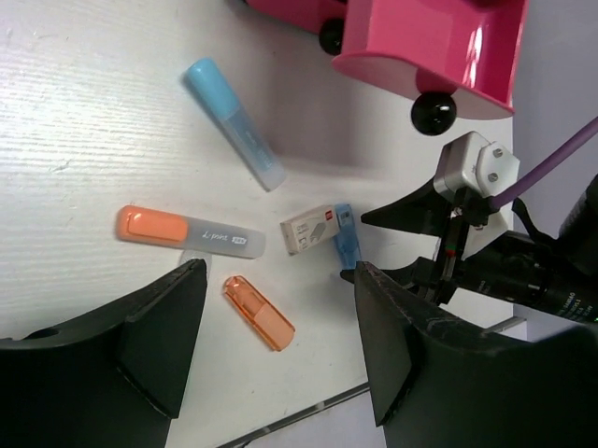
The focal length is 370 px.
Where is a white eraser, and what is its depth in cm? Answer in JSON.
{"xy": [314, 226], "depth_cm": 34.6}
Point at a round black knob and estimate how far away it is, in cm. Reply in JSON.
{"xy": [434, 107], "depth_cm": 24.2}
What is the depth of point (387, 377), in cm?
9.9
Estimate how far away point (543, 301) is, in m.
0.27
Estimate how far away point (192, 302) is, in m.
0.13
